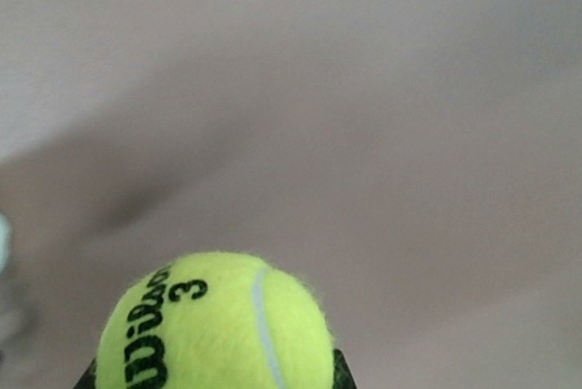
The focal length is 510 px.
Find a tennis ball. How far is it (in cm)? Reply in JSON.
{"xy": [216, 354], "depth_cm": 11.5}
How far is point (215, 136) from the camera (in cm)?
36.0
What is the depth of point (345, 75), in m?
0.34
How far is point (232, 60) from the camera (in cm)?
33.9
